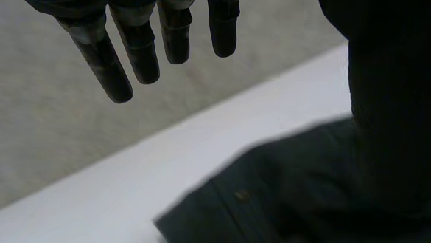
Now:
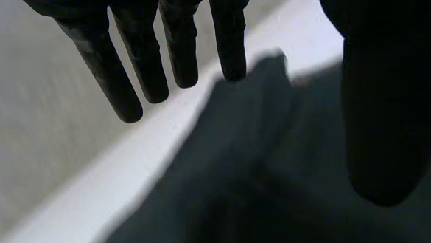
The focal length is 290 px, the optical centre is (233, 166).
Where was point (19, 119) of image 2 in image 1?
[52, 95]
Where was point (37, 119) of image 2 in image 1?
[70, 100]
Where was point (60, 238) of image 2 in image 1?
[67, 229]
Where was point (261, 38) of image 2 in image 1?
[303, 79]
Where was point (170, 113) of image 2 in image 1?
[201, 129]
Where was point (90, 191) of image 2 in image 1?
[105, 187]
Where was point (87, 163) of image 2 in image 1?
[103, 154]
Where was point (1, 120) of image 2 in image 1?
[34, 92]
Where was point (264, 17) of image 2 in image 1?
[307, 58]
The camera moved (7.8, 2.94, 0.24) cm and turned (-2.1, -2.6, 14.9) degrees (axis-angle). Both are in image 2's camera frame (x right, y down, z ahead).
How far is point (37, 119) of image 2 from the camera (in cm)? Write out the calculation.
In image 1: (70, 100)
Lens distortion: small
Without the rotation = (70, 100) rotated by (2.1, 2.6, -14.9) degrees = (73, 132)
Shift in x = 73 - 37 = 36 px
Pixels from centre = 73 - 233 = -160 px
Depth = (focal length · move right - pixels from centre · move ahead) / shift = (290 · 7.8 - (-160) · 0.24) / 36 = (2262 - (-38.4)) / 36 = 2300.4 / 36 = 63.9 cm
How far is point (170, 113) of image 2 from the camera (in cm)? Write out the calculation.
In image 1: (201, 129)
Lens distortion: small
Without the rotation = (201, 129) rotated by (2.1, 2.6, -14.9) degrees = (204, 126)
Shift in x = 204 - 170 = 34 px
Pixels from centre = 204 - 233 = -29 px
Depth = (focal length · move right - pixels from centre · move ahead) / shift = (290 · 7.8 - (-29) · 0.24) / 34 = (2262 - (-6.96)) / 34 = 2268.96 / 34 = 66.7 cm
